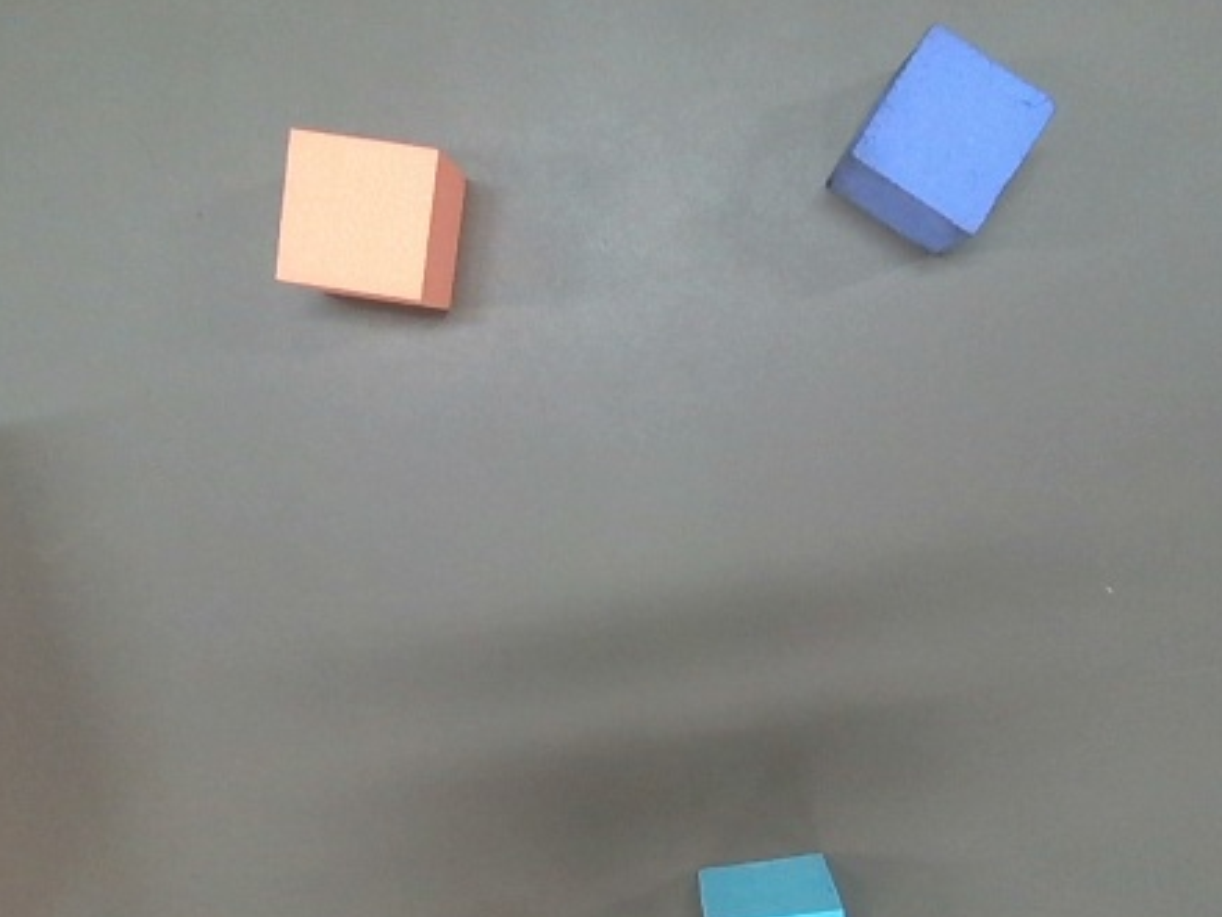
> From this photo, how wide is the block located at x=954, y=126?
It measures about 2.3 inches.
